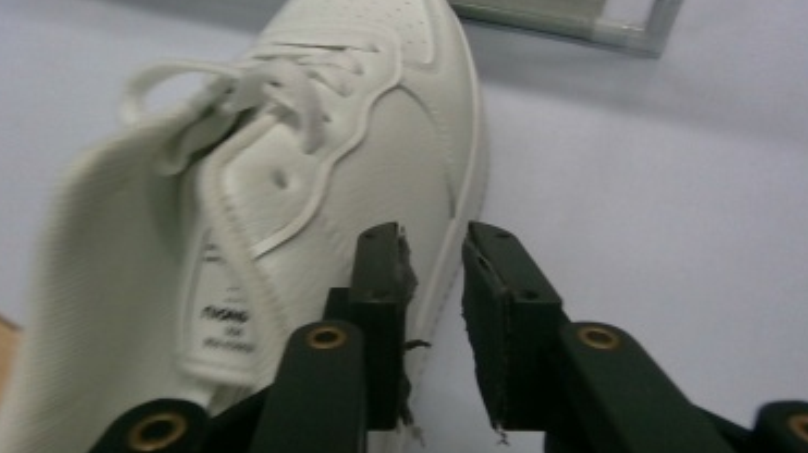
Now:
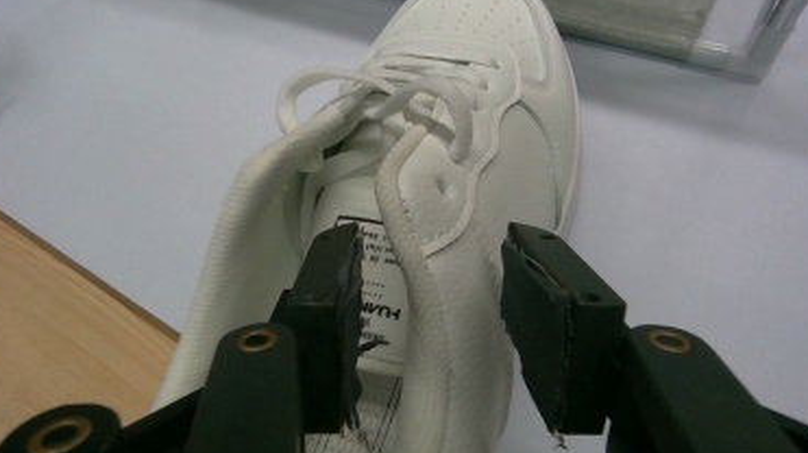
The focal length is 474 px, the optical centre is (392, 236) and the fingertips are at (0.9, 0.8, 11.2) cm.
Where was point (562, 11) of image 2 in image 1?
out of view
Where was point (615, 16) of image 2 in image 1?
out of view
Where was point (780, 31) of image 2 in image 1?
[670, 4]
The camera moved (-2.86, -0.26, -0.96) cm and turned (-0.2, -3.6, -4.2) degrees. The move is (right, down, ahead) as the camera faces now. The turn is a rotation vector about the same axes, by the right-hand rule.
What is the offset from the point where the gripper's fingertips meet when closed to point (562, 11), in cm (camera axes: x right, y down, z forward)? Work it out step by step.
Same point in image 1: out of view, so can't triangulate
Depth by eye ~ 26.4 cm
Right of the camera = (x - centre x) * depth / focal length = (562 - 392) * 26.4 / 474 = 9.5 cm
Down from the camera = (y - centre y) * depth / focal length = (11 - 236) * 26.4 / 474 = -12.5 cm
From the fingertips = (right, down, depth) - fingertips = (9.5, -12.5, 26.4) - (0.9, 0.8, 11.2) = (8.6, -13.3, 15.2) cm
Would the fingertips close on that exact spot? no
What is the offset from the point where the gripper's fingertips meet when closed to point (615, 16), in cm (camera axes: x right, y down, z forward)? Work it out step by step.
Same point in image 1: out of view, so can't triangulate
Depth by eye ~ 25.7 cm
Right of the camera ~ 12.2 cm
Down from the camera ~ -12.1 cm
From the fingertips = (right, down, depth) - fingertips = (12.2, -12.1, 25.7) - (0.9, 0.8, 11.2) = (11.3, -12.9, 14.5) cm
Would the fingertips close on that exact spot? no
